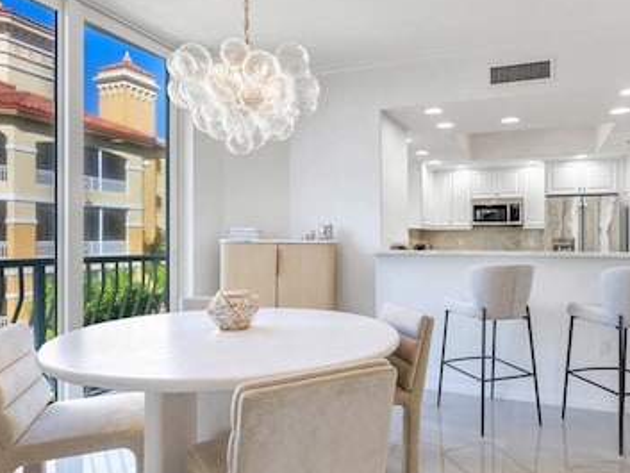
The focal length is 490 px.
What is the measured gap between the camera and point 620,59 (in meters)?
3.17

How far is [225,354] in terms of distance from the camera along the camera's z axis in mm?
1517

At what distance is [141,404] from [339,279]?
239 centimetres

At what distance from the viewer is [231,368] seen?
135 cm

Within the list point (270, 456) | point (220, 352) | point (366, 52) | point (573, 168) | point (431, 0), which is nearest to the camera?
point (270, 456)

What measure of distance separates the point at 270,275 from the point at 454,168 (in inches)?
136

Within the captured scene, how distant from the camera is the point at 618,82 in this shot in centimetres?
321

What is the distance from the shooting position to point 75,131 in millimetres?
3124

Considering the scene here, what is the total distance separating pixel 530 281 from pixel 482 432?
3.02 ft

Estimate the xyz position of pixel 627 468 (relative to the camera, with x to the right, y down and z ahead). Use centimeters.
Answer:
(150, 112, 218)

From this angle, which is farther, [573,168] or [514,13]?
[573,168]

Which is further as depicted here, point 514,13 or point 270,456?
point 514,13

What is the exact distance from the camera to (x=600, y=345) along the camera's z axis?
9.83ft

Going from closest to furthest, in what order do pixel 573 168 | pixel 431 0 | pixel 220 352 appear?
pixel 220 352, pixel 431 0, pixel 573 168

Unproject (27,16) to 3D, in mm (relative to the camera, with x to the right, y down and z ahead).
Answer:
(-1640, -1260, 3036)

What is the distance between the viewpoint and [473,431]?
8.85ft

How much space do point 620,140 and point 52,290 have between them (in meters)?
5.13

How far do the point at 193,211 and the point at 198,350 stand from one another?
251cm

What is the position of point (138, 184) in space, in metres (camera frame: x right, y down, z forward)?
(-1.28, -0.37, 3.74)

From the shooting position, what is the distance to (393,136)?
431 cm

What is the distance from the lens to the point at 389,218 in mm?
4176

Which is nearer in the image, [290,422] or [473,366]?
[290,422]

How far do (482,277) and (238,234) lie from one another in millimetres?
2030
